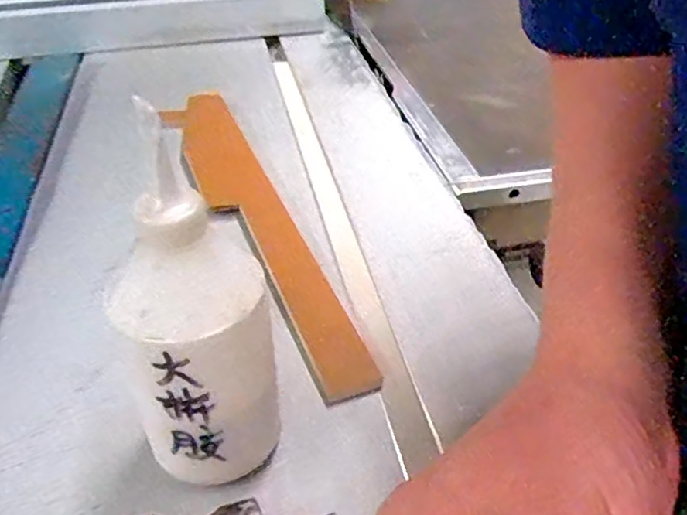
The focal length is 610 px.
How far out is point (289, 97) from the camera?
702 mm

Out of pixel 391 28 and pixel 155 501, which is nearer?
pixel 155 501

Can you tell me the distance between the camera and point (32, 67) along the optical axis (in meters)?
0.796

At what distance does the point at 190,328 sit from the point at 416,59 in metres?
0.665

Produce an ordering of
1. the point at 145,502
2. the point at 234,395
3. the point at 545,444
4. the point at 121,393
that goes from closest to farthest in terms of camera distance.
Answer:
the point at 545,444, the point at 234,395, the point at 145,502, the point at 121,393

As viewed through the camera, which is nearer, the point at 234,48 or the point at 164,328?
the point at 164,328

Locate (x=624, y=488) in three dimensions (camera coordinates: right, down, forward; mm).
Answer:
(75, 61, 163)

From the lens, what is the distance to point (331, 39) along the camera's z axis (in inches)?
33.09

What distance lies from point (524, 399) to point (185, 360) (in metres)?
0.139

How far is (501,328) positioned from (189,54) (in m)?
0.604

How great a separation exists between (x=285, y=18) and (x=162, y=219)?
68.7cm

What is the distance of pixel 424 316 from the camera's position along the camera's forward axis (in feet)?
1.387

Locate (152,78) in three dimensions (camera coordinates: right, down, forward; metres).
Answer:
(-0.259, -0.242, 0.829)

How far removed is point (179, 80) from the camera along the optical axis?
808 millimetres

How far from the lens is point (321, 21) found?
0.860 m

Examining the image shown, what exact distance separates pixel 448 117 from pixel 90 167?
0.393 m

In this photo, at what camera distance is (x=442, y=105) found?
2.369 feet

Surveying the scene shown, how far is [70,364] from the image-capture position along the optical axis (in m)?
0.385

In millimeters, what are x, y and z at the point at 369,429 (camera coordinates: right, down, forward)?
(15, 97, 346)

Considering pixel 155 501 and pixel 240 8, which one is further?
pixel 240 8

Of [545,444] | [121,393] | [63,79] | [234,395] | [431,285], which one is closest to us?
[545,444]

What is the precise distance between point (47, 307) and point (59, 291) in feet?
0.056

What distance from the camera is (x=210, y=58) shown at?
0.818m
